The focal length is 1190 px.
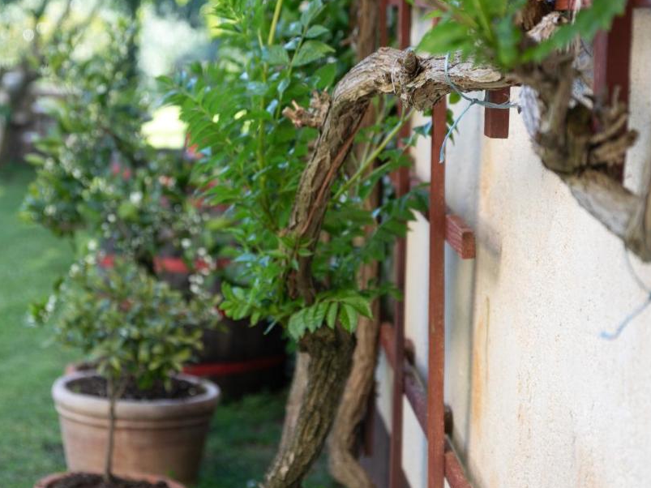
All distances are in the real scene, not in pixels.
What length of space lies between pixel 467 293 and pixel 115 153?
10.1ft

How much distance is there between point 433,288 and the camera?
2.98 m

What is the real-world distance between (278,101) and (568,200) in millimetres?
1049

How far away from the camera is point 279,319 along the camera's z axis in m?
3.22

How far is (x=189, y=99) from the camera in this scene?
289cm

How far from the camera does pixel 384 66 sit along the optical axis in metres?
2.44

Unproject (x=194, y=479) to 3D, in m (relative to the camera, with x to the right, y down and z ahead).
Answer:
(-0.59, 1.06, 5.36)

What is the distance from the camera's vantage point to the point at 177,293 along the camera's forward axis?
4887 mm

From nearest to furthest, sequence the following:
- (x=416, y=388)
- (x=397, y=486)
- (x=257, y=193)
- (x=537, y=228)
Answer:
(x=537, y=228), (x=257, y=193), (x=416, y=388), (x=397, y=486)

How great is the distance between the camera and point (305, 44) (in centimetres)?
292

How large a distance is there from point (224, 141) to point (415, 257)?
1.40 metres

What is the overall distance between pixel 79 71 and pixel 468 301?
3.27 meters

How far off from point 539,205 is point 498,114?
0.62 ft

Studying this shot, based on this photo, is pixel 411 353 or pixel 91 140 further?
pixel 91 140

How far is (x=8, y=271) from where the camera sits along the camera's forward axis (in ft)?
32.6

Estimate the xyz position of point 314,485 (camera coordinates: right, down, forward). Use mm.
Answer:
(-49, 1129, 5593)

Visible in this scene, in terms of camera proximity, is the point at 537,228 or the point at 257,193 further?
the point at 257,193

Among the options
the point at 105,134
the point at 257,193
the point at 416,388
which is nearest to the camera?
the point at 257,193

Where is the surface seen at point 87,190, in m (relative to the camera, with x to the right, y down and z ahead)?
(-1.13, -0.26, 5.64)

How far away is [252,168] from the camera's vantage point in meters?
2.99

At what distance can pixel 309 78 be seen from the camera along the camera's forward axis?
3.08m

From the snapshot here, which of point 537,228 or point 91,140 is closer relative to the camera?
point 537,228

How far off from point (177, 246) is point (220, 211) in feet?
1.86
